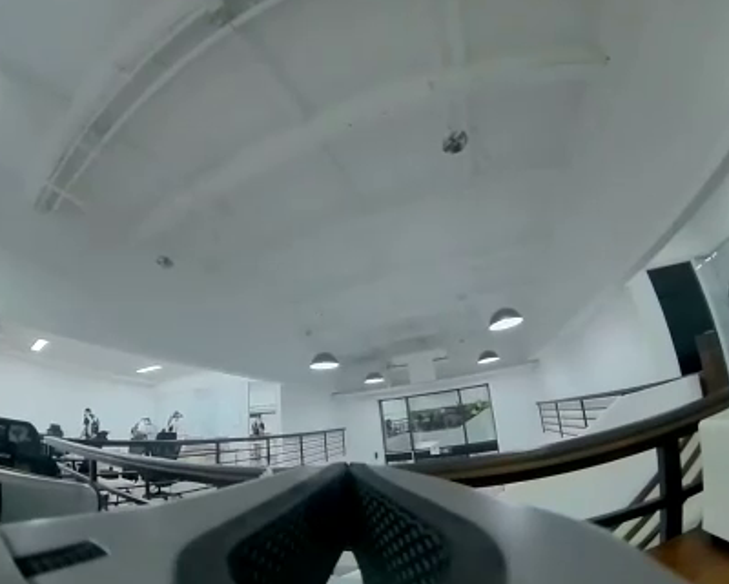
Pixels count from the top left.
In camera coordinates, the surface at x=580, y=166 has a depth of 7.8ft.
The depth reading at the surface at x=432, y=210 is 10.1ft.
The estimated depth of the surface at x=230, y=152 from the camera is 7.4ft.
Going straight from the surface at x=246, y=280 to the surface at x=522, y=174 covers 12.1ft.
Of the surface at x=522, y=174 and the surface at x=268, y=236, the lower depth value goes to the surface at x=522, y=174.
